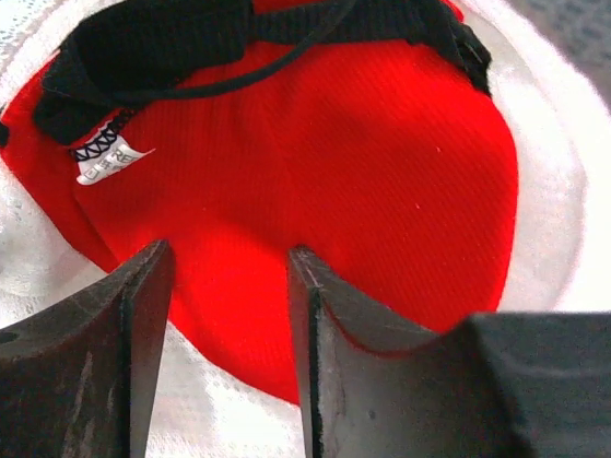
Tell me how much farther the gripper must advance to line up with the red bra seen at <320, 174>. Answer in a sentence. Answer: Measured along the approach axis, the fingertips are short of the red bra seen at <320, 174> by 0.021 metres.
Is the closest approach of the TCP's axis to the red bra seen at <320, 174> within 0.02 metres? Yes or no? Answer: no
